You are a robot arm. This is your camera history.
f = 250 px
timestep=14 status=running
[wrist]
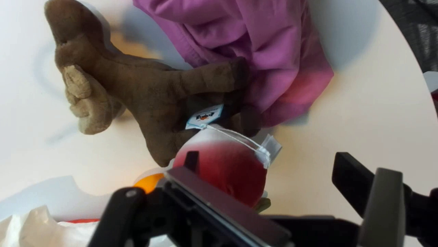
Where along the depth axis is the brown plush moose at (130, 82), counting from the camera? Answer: 23.7 cm
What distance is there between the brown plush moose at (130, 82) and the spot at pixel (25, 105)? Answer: 12.9 cm
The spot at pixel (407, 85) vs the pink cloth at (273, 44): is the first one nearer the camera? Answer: no
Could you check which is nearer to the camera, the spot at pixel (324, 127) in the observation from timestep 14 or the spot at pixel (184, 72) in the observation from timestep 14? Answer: the spot at pixel (184, 72) in the observation from timestep 14
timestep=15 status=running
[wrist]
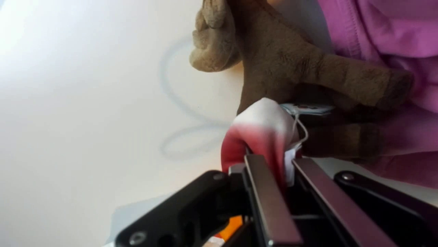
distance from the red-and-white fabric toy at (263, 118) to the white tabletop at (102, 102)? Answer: 24.1 cm
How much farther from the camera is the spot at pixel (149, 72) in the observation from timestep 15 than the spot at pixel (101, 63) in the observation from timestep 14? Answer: 5.1 cm
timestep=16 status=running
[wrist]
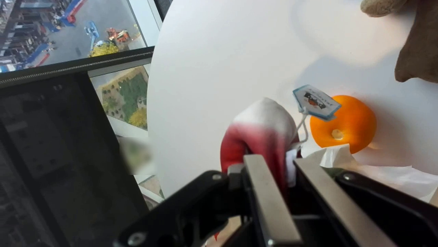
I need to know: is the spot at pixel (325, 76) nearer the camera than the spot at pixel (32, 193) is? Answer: yes
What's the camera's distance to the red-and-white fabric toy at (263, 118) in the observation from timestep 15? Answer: 15.4 cm
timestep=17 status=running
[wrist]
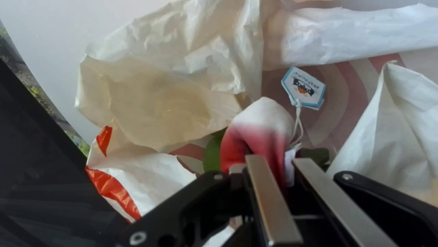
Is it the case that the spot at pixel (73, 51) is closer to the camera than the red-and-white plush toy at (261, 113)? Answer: no
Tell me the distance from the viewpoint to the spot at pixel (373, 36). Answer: 21.2 cm
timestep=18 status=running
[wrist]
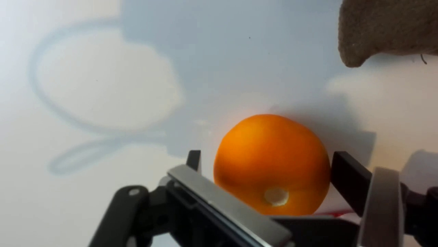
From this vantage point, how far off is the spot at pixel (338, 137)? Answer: 18.2 cm
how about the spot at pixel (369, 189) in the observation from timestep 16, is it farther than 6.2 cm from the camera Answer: yes
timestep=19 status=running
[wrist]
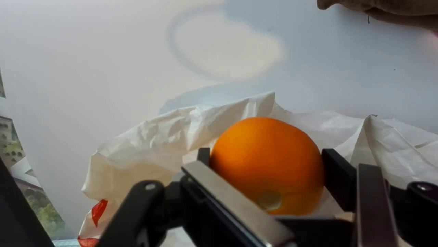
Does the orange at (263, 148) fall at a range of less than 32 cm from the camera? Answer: yes
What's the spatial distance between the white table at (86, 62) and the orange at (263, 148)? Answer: 34.0 cm
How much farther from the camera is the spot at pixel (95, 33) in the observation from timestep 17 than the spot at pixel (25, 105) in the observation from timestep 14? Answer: 10.6 cm
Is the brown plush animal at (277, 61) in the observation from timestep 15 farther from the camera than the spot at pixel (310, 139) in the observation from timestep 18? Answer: yes
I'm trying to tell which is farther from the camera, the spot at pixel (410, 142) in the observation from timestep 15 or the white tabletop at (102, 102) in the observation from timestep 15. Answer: the white tabletop at (102, 102) in the observation from timestep 15
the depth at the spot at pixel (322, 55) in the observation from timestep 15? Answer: 19.5 cm
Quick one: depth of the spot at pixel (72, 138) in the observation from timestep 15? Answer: 35.4 cm
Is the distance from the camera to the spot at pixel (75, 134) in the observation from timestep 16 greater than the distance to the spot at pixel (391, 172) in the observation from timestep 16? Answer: yes
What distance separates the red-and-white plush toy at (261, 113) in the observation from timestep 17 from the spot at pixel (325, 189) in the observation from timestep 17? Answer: 6.2 cm
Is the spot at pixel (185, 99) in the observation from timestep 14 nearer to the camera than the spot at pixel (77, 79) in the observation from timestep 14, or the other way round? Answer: the spot at pixel (77, 79) in the observation from timestep 14
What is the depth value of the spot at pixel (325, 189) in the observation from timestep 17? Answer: 10.4 cm
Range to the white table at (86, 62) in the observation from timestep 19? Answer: 37.4 cm
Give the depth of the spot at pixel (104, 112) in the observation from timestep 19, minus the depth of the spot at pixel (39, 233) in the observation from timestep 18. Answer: 14.6 cm
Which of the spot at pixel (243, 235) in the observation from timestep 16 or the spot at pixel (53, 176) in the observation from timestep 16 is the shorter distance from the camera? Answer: the spot at pixel (243, 235) in the observation from timestep 16
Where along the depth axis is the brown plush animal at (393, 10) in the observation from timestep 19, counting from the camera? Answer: 19.8 cm
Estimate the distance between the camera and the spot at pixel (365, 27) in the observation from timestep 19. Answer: 24.3 cm
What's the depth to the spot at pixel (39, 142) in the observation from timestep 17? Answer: 99.9 cm
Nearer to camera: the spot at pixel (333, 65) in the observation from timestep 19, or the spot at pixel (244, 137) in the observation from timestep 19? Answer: the spot at pixel (244, 137) in the observation from timestep 19
